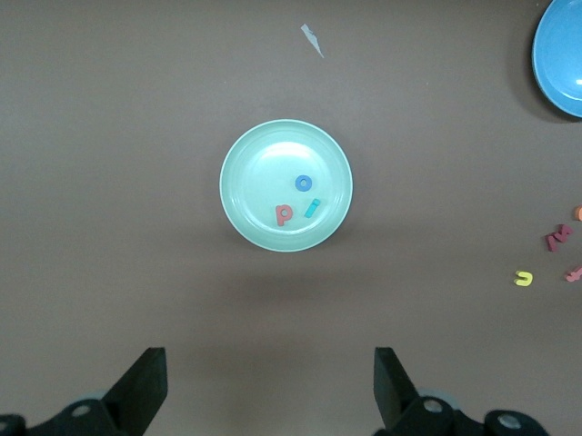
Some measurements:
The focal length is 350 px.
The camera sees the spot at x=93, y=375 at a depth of 60 cm.
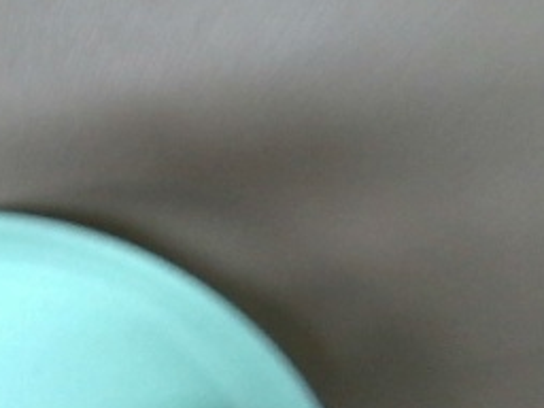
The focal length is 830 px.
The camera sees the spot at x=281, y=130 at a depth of 21 cm.
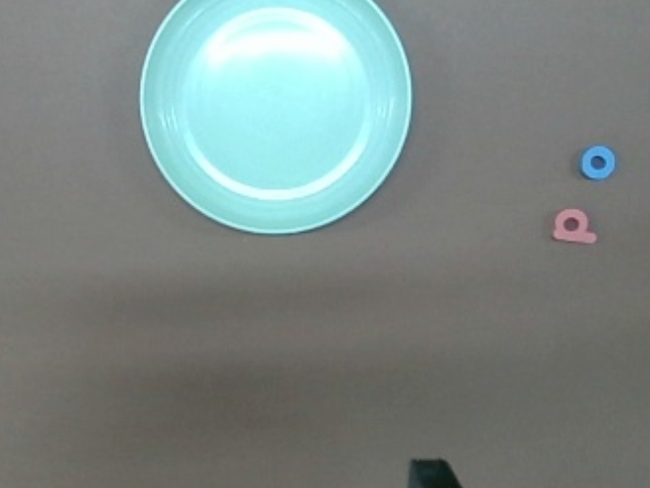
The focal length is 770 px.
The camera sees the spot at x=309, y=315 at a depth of 60 cm.
